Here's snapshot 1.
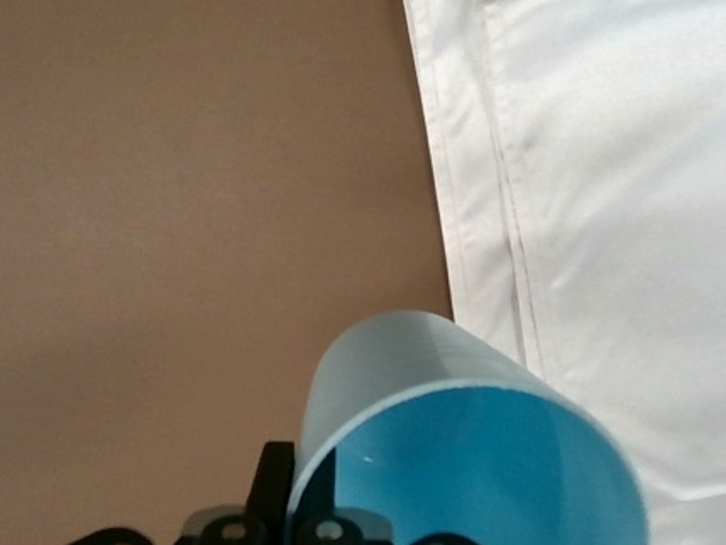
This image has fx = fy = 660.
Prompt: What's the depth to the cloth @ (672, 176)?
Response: 424 mm

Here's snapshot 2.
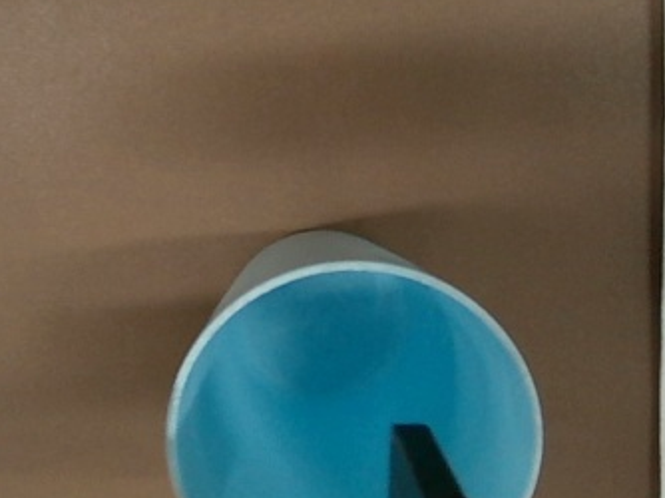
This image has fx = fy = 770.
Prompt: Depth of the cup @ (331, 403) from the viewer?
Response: 245 mm

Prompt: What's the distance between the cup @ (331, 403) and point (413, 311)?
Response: 38 mm

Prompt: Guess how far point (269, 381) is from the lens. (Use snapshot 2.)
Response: 244 mm

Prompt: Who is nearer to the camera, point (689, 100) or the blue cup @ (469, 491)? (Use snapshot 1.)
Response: the blue cup @ (469, 491)

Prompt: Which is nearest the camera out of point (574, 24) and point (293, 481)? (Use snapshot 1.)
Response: point (293, 481)

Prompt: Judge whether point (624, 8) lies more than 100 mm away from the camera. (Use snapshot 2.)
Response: yes

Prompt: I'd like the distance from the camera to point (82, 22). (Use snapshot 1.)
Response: 401 mm

